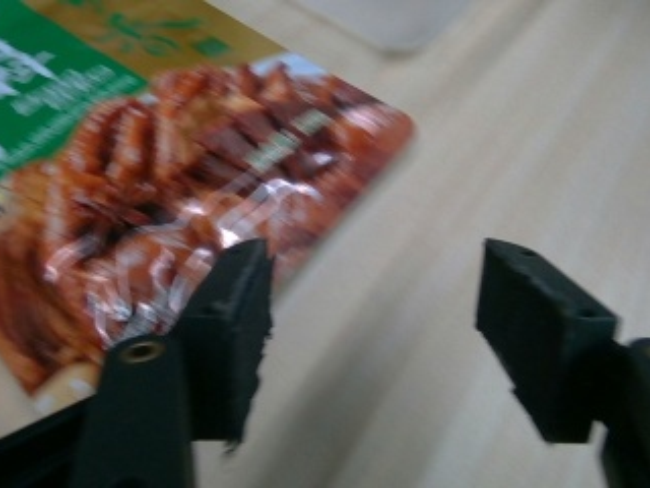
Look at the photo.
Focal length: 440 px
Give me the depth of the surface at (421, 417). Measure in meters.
0.138 m
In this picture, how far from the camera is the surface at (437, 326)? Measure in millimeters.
152 mm
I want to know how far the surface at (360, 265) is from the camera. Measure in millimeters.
161 mm
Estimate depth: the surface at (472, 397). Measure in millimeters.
141 mm
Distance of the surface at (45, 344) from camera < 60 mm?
no
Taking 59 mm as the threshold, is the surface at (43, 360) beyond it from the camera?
yes
